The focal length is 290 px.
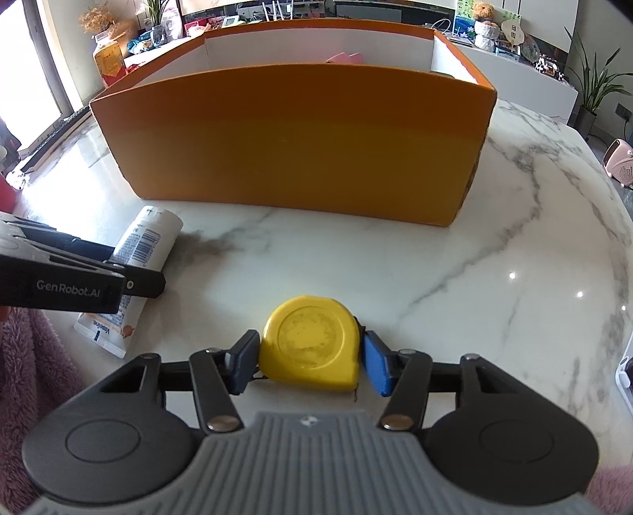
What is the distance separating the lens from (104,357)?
0.17 meters

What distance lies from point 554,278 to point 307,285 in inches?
8.13

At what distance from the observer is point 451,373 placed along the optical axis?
0.267 ft

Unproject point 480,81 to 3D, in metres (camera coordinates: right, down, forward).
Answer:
(0.108, -0.120, 0.141)

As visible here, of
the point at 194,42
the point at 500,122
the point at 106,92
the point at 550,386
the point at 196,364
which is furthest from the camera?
the point at 500,122

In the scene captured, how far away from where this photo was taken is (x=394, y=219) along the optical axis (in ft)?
0.74

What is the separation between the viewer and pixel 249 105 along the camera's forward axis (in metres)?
0.17

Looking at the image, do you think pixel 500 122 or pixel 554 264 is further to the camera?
pixel 500 122

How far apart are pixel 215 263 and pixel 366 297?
112mm

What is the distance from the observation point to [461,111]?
5.48 inches

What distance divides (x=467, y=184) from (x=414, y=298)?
0.292 feet

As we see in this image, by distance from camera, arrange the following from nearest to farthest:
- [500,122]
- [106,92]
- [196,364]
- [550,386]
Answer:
1. [196,364]
2. [550,386]
3. [106,92]
4. [500,122]

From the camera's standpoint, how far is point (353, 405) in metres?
0.15

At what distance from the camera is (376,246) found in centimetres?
21.4

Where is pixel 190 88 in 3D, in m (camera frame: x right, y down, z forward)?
(-0.082, -0.117, 0.157)

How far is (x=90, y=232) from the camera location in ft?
0.80

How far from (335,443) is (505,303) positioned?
0.613 feet

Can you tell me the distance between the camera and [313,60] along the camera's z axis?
309 millimetres

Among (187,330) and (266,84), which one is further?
(187,330)

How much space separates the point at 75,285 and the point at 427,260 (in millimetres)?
228

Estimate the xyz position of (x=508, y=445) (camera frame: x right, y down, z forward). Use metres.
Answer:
(0.041, 0.037, 0.043)

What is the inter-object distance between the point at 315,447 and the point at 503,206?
0.902ft

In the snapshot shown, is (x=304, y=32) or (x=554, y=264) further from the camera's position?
(x=304, y=32)
